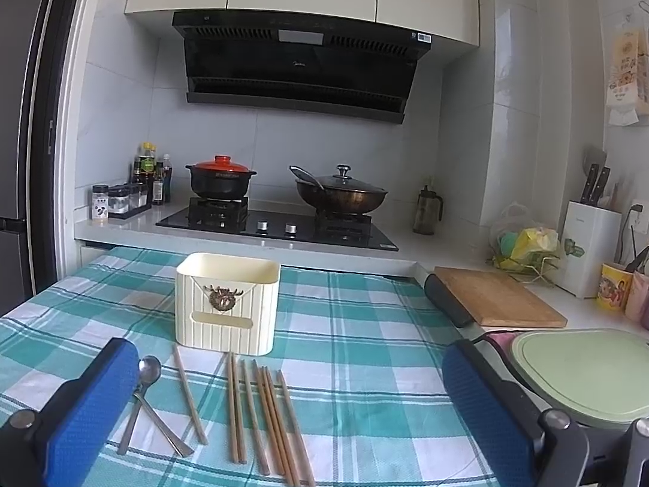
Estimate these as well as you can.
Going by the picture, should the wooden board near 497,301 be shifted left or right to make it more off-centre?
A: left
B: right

B

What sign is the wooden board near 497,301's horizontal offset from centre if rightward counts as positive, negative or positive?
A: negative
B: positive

B

